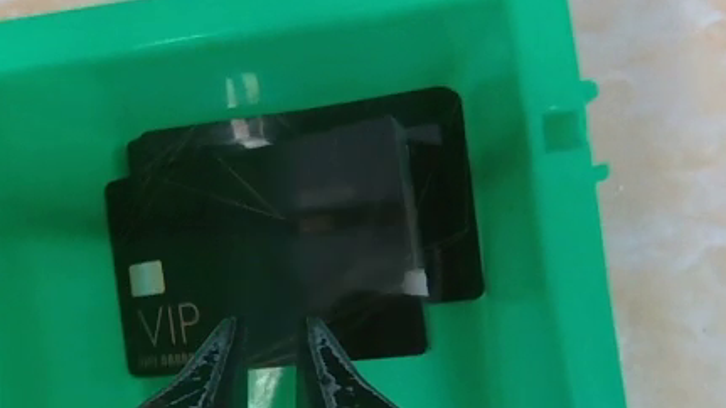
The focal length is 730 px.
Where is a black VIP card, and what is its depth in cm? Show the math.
Pixel: (261, 235)
Endpoints: (117, 274), (417, 233)
Span in pixels = sqrt((417 - 117)^2 + (274 - 233)^2) = 303 px
True span: about 7.3 cm
Distance from the camera = focal length * true span / span in pixels = 730 * 7.3 / 303 = 17.6 cm
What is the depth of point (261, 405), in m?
0.199
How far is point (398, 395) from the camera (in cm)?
19.6
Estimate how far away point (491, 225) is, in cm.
16.1
